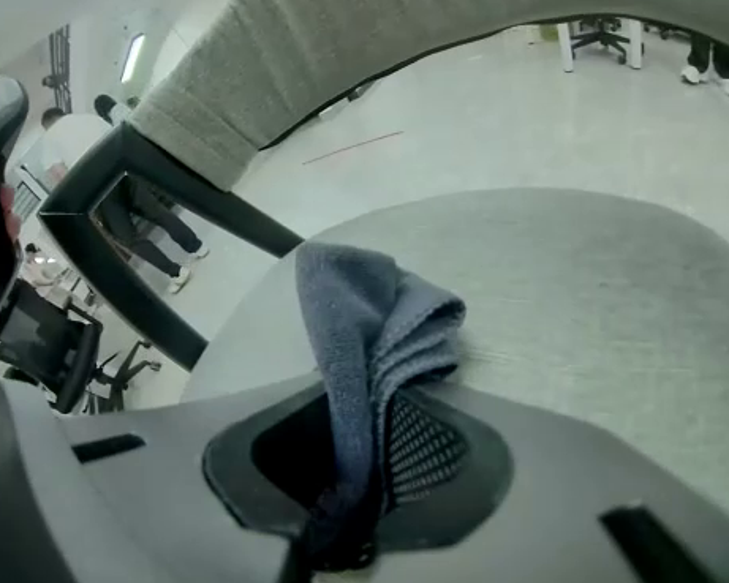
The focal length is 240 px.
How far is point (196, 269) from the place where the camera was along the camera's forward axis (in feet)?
5.117

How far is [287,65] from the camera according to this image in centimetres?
14.7

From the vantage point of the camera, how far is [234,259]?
4.312 feet

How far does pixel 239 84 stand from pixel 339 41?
9.6cm

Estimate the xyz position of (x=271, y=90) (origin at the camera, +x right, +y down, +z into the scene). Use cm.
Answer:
(-8.5, -17.7, 15.9)

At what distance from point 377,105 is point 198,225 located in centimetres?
200.5

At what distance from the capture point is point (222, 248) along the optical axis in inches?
59.45

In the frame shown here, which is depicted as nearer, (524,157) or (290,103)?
(290,103)

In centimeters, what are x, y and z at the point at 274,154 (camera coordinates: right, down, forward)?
(-104.5, -155.1, 233.3)

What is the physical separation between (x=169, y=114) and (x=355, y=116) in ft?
7.221

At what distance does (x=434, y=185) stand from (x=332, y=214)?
0.482 meters

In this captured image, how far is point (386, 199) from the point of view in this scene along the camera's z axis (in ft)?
3.091

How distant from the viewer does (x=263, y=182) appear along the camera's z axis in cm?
190.0

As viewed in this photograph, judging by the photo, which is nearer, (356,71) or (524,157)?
(356,71)

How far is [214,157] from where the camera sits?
6.68 inches

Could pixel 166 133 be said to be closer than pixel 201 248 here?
Yes

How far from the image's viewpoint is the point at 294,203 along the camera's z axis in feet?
4.377

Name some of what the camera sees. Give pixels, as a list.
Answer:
- round grey fabric chair seat [609,288]
